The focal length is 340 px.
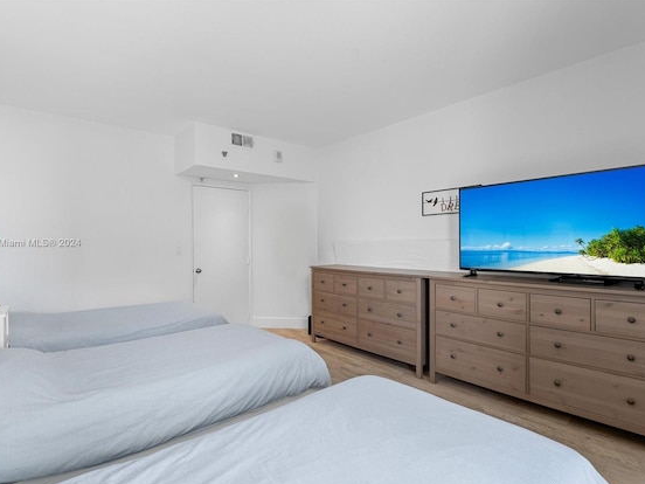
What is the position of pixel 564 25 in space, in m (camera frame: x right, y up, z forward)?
(1.52, 1.36, 2.26)

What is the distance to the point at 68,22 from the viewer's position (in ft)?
6.59

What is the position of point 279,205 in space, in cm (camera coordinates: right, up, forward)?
(-63, 54, 504)

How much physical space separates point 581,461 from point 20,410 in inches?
76.9

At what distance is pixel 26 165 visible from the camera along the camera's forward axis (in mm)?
3242

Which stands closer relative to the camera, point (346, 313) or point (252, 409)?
point (252, 409)

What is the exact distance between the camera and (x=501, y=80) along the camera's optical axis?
2995 mm

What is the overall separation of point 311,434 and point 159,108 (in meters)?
3.31

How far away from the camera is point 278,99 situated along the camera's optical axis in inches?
127

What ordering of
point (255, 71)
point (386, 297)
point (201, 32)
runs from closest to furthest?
1. point (201, 32)
2. point (255, 71)
3. point (386, 297)

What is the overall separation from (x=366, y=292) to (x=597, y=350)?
1926 millimetres

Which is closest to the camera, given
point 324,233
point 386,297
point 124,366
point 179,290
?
point 124,366

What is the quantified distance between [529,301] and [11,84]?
4.44 m

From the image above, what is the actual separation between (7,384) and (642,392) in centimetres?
329

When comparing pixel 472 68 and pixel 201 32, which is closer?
pixel 201 32

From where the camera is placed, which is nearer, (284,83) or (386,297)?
(284,83)

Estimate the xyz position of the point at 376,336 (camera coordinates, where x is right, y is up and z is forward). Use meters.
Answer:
(0.56, -0.98, 3.60)

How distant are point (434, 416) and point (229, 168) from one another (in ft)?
11.4

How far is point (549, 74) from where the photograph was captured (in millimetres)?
2897

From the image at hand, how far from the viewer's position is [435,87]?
122 inches

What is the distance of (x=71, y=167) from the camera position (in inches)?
138

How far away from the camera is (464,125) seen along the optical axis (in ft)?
11.3

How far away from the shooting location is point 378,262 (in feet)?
13.8
